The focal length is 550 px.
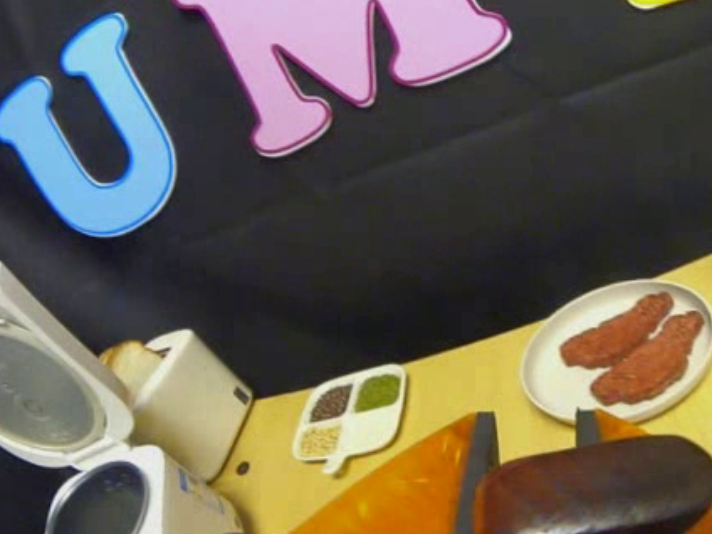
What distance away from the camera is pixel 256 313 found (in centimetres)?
82.0

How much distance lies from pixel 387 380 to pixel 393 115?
0.366m

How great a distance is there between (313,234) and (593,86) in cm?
42.4

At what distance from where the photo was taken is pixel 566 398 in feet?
1.531

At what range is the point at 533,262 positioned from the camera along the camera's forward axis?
69.4cm

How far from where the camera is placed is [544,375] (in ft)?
1.670

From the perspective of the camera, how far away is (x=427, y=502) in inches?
4.33

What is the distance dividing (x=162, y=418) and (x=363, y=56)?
0.573 meters

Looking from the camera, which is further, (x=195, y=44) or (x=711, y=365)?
(x=195, y=44)

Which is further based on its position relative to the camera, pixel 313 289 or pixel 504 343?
pixel 313 289

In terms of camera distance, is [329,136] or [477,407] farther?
[329,136]

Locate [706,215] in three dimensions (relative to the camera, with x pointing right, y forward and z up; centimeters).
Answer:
(47.0, 61.5, 6.7)

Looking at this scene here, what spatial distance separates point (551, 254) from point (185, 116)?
1.759 ft

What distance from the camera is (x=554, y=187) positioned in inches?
24.94

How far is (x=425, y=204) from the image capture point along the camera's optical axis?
677 millimetres

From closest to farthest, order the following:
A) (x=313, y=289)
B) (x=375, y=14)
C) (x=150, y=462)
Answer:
(x=150, y=462)
(x=375, y=14)
(x=313, y=289)

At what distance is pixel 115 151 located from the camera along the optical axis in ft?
2.367

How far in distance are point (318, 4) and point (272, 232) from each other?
342 mm

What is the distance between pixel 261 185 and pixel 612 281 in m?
0.503

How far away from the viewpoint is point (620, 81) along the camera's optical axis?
0.547m

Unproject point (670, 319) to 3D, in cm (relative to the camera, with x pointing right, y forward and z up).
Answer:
(29.3, 44.9, -6.8)

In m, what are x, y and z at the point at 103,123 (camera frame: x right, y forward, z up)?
(-0.386, 0.703, 0.206)

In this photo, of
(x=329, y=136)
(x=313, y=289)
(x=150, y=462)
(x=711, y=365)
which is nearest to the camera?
(x=711, y=365)
